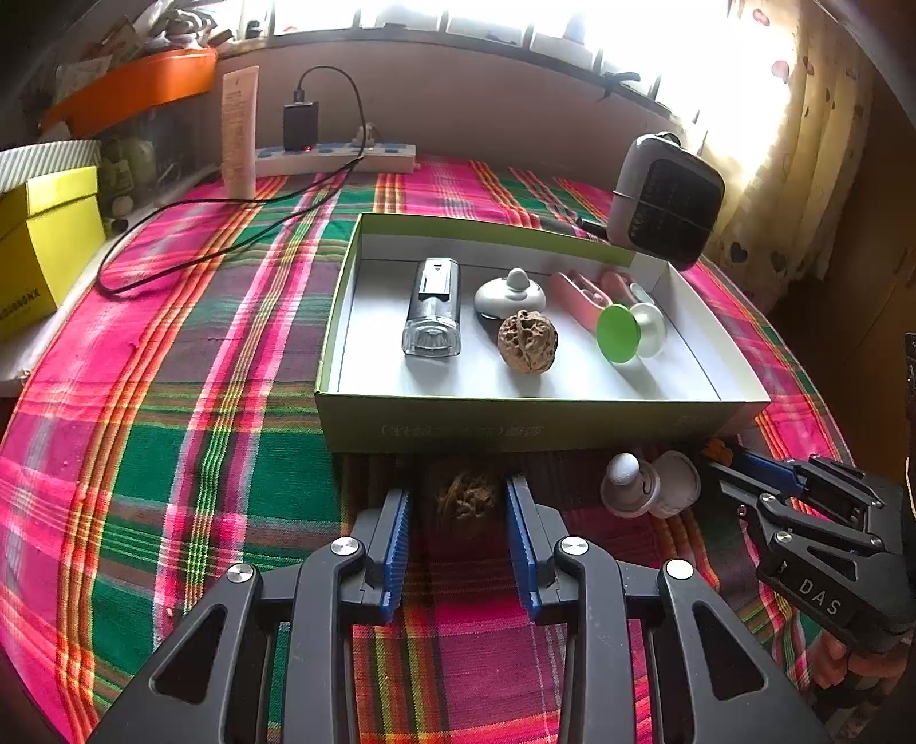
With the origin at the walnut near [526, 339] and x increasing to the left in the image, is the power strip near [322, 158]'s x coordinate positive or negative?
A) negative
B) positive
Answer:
B
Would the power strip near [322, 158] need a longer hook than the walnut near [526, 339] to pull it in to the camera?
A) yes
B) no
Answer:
A
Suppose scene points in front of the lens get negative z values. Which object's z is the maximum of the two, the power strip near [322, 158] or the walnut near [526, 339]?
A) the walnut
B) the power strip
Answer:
A
